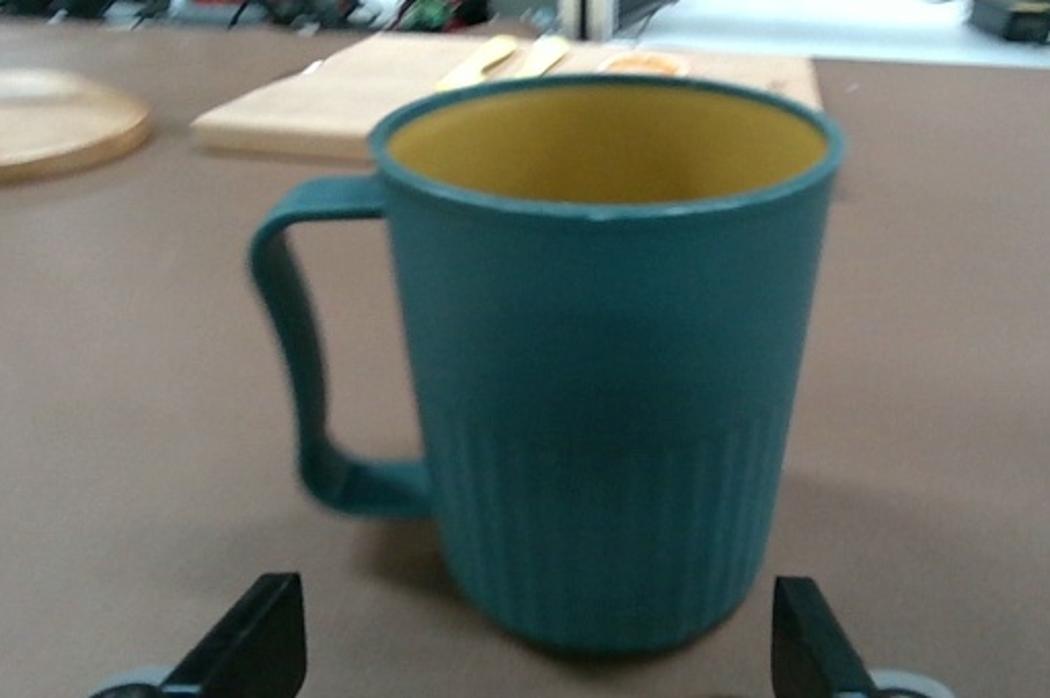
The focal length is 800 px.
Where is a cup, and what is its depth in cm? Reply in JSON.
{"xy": [611, 374], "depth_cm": 12.5}
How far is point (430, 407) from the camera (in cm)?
14.6
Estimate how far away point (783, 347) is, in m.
0.139
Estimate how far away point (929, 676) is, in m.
0.156
